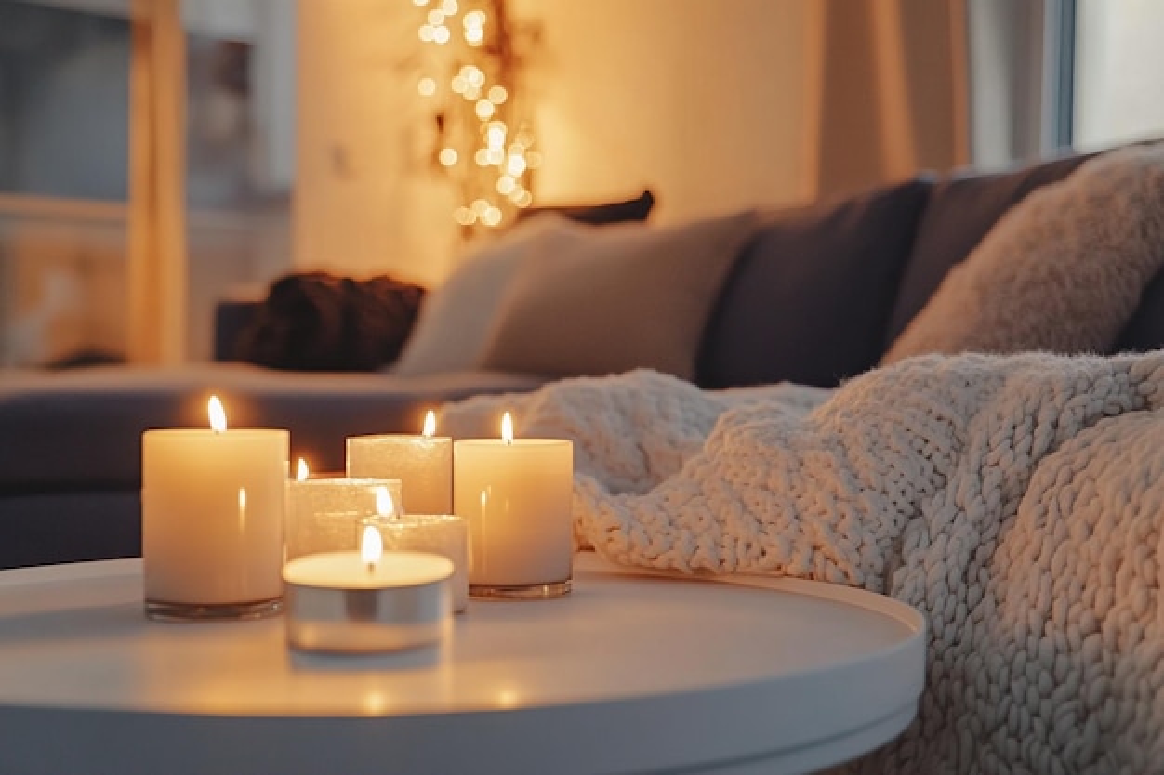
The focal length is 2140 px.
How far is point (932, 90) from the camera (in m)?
4.021
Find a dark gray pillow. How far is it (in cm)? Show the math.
Location: (813, 292)
Opposite edges: (711, 387), (928, 183)
Apparent size = sqrt((928 - 711)^2 + (387 - 183)^2) = 298 px
Real size ≈ 47.8 cm
Distance from the camera = focal length * real size / apparent size = 2140 * 47.8 / 298 = 343.3 cm
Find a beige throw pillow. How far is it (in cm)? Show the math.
Location: (618, 300)
Opposite edges: (482, 359), (753, 233)
Apparent size = sqrt((753 - 482)^2 + (359 - 233)^2) = 299 px
Real size ≈ 52.2 cm
Distance from the camera = focal length * real size / apparent size = 2140 * 52.2 / 299 = 373.6 cm
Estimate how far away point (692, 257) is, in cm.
366.8
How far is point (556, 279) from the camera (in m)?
3.837
